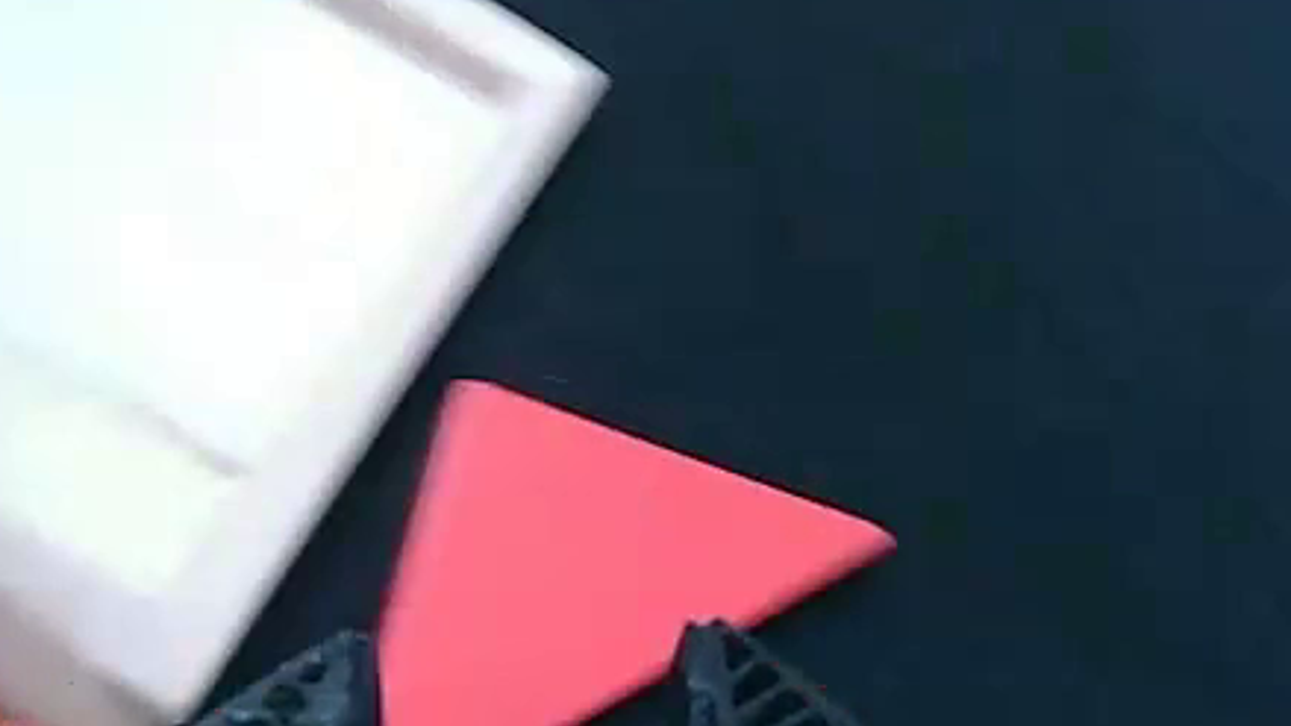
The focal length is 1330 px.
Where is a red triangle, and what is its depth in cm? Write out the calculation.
Position in the image: (586, 559)
Edge pixels: (455, 382), (631, 695)
Span in the image = √((631 − 455)² + (695 − 382)²) = 359 px
Real span ≈ 4.9 cm
Depth = focal length × real span / span in the image = 1330 × 4.9 / 359 = 18.2 cm
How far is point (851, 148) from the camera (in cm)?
23.1
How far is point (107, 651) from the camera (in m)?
0.158
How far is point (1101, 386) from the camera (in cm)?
22.5
